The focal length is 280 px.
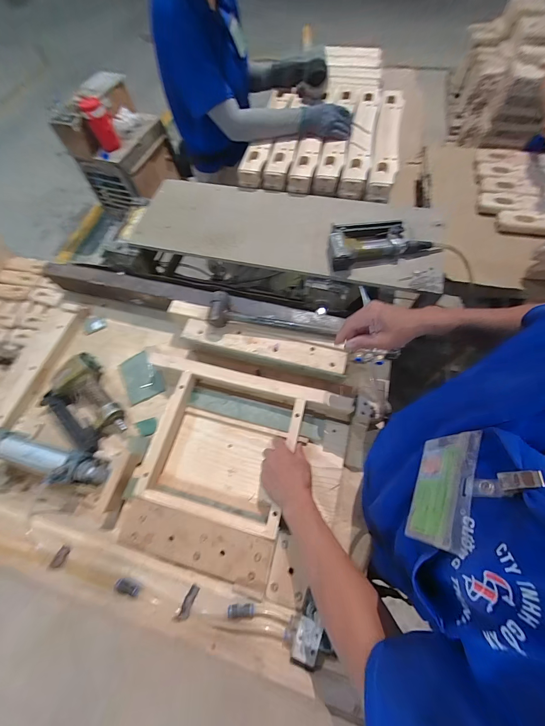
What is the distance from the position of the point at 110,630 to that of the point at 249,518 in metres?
0.250

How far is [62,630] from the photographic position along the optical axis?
0.398 metres

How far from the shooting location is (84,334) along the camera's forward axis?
77.7cm

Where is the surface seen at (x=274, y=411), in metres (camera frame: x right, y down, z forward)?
(0.005, 0.113, 0.642)

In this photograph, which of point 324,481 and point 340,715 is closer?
point 340,715

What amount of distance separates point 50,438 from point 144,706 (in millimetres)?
547

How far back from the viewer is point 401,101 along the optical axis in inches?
35.24

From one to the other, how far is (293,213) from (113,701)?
38.67 inches

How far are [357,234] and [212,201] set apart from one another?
1.413 ft

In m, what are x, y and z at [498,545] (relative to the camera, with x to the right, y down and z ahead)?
(0.151, 0.123, 0.186)

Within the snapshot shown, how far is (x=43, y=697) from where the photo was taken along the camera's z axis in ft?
1.213

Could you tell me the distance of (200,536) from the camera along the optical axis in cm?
50.7

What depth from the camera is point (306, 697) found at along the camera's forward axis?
0.362 metres

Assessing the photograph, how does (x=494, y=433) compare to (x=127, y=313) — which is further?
(x=127, y=313)

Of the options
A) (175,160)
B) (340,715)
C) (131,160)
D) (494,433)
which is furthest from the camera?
(175,160)

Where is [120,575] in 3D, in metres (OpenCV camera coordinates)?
(-0.260, 0.364, 0.475)

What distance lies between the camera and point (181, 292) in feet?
2.394

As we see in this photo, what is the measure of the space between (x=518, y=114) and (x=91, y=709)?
8.716ft

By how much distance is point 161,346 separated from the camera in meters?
0.755

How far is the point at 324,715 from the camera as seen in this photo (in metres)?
0.348

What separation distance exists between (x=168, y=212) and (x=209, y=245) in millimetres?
165

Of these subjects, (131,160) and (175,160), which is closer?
(131,160)

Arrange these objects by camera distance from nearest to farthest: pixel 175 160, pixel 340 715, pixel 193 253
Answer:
pixel 340 715
pixel 193 253
pixel 175 160
